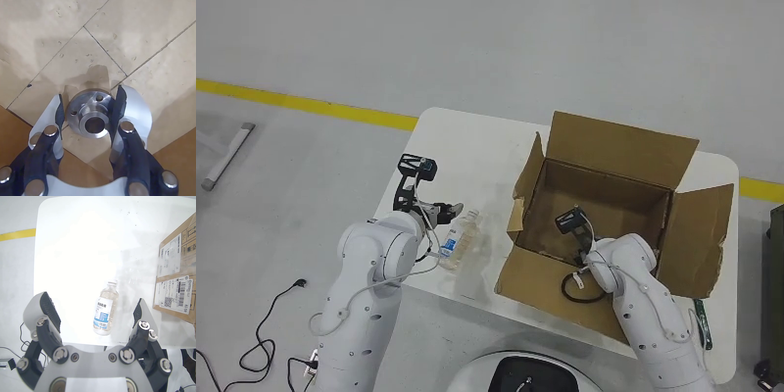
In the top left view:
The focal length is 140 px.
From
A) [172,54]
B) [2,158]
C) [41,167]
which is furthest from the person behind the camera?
[172,54]

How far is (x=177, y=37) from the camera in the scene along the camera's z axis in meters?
0.122

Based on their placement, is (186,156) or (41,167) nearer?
(41,167)

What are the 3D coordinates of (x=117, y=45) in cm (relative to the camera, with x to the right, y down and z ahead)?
(1.6, -4.5, 11.9)

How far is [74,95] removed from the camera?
0.135 m

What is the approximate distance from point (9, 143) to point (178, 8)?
18.4cm

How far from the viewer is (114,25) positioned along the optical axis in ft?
0.366

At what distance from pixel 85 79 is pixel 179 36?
0.093 m

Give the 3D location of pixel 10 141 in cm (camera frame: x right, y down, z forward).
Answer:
(-7.8, 3.8, 11.4)

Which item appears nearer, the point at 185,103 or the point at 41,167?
the point at 41,167

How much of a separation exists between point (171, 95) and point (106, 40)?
91 millimetres

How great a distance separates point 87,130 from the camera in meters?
0.128

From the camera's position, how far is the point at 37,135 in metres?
0.086

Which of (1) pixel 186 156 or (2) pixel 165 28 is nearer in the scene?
(2) pixel 165 28

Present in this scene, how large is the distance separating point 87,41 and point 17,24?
0.056 meters

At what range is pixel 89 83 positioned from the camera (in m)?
0.132

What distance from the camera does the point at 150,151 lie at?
7.17 inches

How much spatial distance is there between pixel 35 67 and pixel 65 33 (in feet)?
0.133

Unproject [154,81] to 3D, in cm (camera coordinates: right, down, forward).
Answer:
(5.5, -1.6, 13.8)

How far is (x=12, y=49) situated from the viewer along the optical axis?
0.359ft

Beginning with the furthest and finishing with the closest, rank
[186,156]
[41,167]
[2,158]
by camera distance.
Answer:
[186,156], [2,158], [41,167]

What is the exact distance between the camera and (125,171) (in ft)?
0.229
